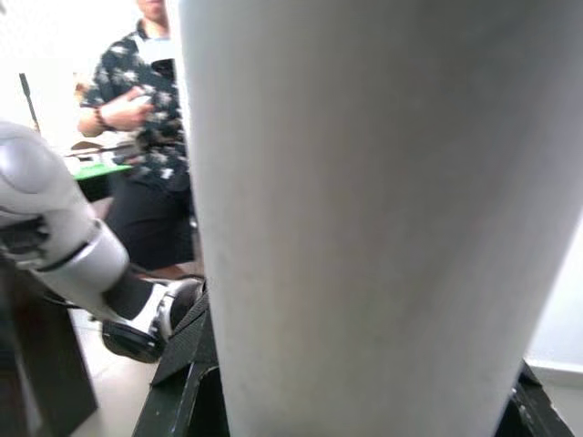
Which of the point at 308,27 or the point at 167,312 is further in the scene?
the point at 167,312

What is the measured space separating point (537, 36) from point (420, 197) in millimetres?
21

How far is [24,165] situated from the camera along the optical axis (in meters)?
0.24

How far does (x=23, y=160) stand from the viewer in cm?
23.7

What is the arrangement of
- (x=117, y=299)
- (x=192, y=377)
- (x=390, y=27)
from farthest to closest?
1. (x=117, y=299)
2. (x=192, y=377)
3. (x=390, y=27)

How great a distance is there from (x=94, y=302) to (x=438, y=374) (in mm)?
335

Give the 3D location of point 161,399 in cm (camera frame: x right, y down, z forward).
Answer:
(-2.3, 3.2, 6.3)

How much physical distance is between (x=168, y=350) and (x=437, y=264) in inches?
2.15

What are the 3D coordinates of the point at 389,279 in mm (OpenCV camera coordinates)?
(13, 8, 49)

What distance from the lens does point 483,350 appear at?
5.4cm

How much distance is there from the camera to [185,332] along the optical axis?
0.08 m

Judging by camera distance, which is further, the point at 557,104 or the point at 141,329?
the point at 141,329

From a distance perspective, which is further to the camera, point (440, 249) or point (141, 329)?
point (141, 329)

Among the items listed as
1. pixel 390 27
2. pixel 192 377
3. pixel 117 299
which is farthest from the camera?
pixel 117 299

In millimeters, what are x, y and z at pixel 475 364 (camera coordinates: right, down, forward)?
(27, 22, 54)

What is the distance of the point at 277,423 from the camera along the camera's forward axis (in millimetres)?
62

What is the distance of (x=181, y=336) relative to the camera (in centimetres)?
7.5

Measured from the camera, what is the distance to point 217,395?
0.07 meters

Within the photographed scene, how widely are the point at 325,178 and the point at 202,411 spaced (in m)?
0.05

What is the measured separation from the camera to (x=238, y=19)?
0.04m

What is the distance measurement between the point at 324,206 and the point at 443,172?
15 millimetres

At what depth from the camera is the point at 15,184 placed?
0.768 feet
